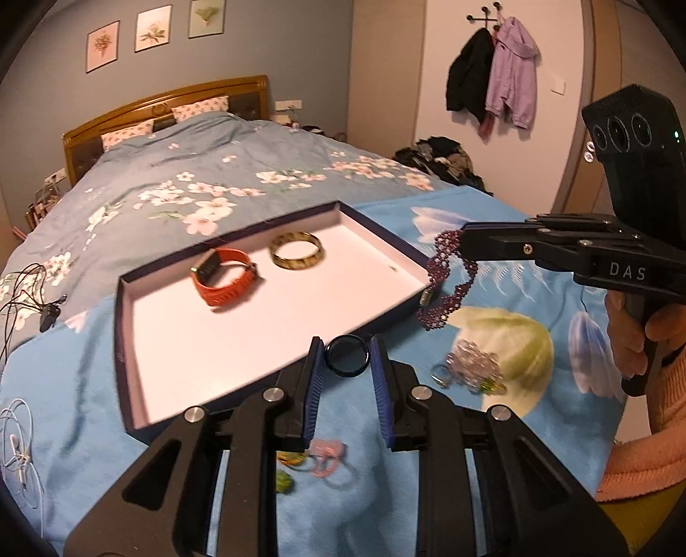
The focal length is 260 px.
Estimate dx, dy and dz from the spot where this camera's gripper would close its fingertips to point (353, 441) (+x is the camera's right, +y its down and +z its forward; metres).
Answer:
(0.005, 0.074, 0.019)

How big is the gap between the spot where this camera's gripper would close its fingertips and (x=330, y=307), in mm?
113

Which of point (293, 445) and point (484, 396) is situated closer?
point (293, 445)

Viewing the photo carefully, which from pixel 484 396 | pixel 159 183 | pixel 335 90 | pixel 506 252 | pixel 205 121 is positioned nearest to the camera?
pixel 506 252

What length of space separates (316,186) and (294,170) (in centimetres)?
21.0

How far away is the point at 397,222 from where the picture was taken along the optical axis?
14.63 inches

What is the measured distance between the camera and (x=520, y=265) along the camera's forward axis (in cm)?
31.0

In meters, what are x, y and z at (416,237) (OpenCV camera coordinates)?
(0.096, -0.053, 0.347)

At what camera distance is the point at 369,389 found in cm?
18.1

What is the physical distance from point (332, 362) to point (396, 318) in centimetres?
10.9

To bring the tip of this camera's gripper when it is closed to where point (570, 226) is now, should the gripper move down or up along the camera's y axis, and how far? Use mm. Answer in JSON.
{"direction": "up", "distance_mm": 66}

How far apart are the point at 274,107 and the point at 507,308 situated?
2.407 metres

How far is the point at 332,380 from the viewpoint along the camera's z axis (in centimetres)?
18.6

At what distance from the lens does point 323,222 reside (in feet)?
1.137

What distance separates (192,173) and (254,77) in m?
1.561

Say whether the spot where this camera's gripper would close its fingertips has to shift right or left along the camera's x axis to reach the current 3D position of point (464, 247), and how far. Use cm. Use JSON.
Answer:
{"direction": "right", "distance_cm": 6.6}

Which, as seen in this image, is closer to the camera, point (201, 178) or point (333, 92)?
point (201, 178)

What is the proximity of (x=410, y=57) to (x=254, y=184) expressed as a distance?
1.769 meters

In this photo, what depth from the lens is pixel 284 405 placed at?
7.5cm

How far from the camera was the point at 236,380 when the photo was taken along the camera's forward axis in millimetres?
177

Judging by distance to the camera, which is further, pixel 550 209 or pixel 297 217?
pixel 550 209

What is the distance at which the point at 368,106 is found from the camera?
207.2 centimetres

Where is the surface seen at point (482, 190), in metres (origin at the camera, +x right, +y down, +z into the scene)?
(0.877, -0.552, 1.467)

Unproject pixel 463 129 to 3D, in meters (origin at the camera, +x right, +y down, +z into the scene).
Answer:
(0.795, -0.994, 1.458)

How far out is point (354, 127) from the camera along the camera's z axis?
7.699 ft

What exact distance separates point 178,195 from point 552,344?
0.776m

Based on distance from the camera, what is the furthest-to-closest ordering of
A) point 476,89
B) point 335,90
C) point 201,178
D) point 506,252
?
point 335,90
point 476,89
point 201,178
point 506,252
